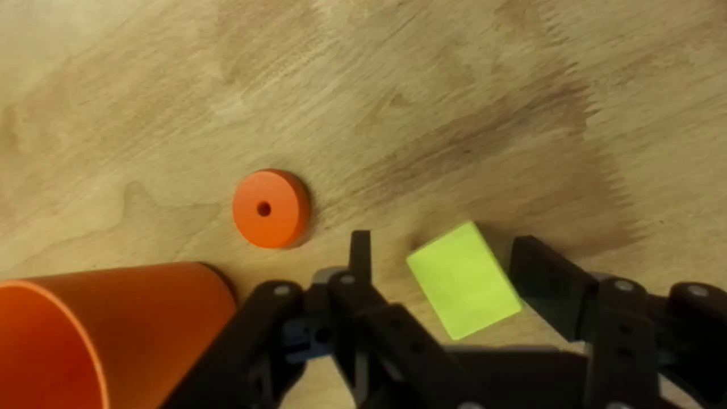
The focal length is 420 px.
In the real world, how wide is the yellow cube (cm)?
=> 2.9 cm
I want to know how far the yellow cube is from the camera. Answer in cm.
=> 15.2 cm
